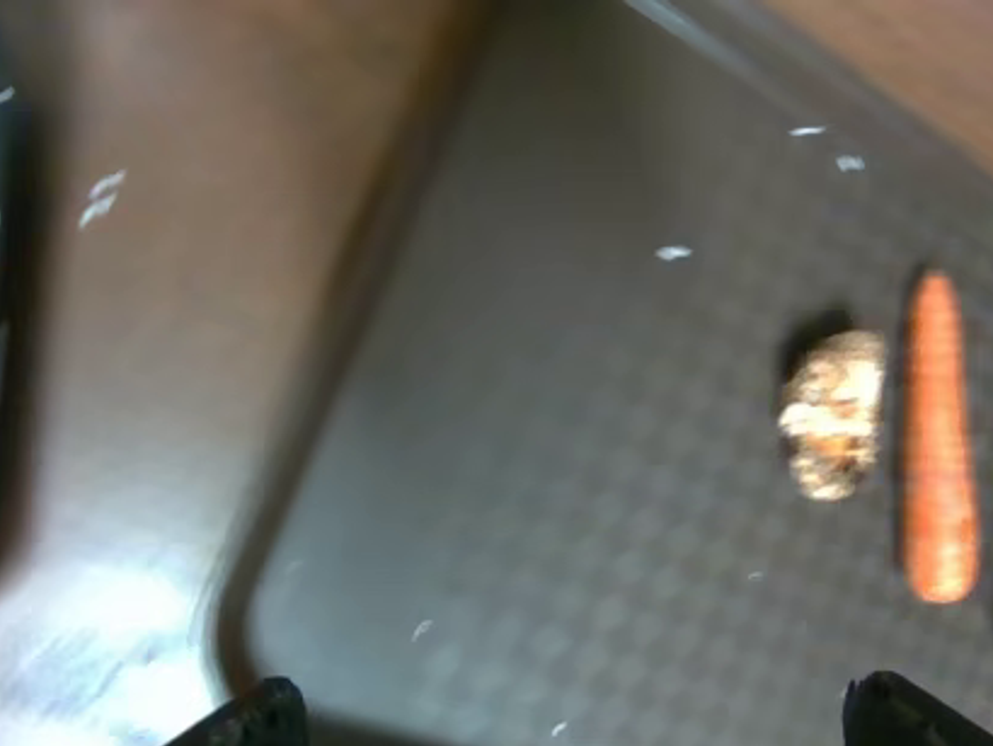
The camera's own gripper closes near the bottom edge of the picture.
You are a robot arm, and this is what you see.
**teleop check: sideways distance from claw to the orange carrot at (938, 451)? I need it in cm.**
Right: 14.6 cm

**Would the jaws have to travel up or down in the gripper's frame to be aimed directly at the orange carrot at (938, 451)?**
Down

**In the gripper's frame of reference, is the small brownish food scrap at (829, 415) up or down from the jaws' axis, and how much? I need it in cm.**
Down: 5.8 cm

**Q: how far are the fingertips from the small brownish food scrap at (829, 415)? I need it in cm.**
24.3 cm

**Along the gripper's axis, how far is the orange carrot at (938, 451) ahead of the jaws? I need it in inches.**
8.5 in

